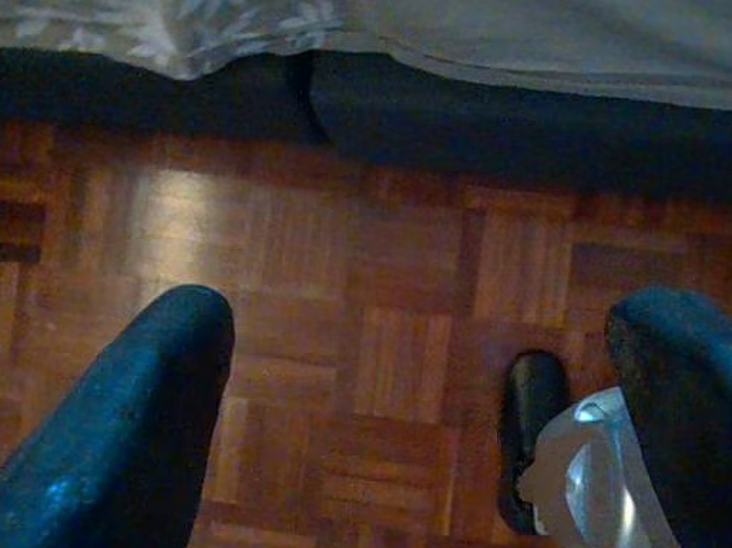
i need the depth for pixel 719,272
[inches] -> The estimated depth of pixel 719,272 from the camera is 25.2 in.
dist pixel 144,236 to pixel 308,375? [inches] -> Going straight from pixel 144,236 to pixel 308,375 covers 10.3 in.
If I'm looking through this camera, how far away is the parquet floor seen at 390,357? [inches] -> The estimated depth of the parquet floor seen at 390,357 from the camera is 26.9 in.
Let me know the depth of pixel 631,274. [inches] -> The estimated depth of pixel 631,274 from the camera is 25.8 in.
Compute the norm of the vector from pixel 64,269 to the parquet floor seen at 390,357. [inches] -> The distance separating pixel 64,269 and the parquet floor seen at 390,357 is roughly 16.6 in.
Depth estimate for pixel 144,236, please. [inches] -> Relative to the camera, pixel 144,236 sits at a depth of 28.4 in.
please estimate depth for pixel 308,375
[inches] -> The estimated depth of pixel 308,375 from the camera is 27.5 in.
